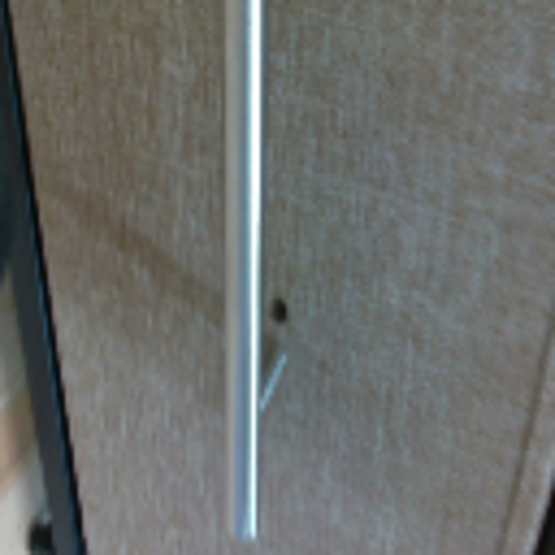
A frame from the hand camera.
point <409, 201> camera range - 6 inches
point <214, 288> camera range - 7 inches
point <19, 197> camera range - 8 inches
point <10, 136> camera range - 7 inches
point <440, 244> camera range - 6 inches
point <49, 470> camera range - 10 inches
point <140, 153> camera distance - 7 inches
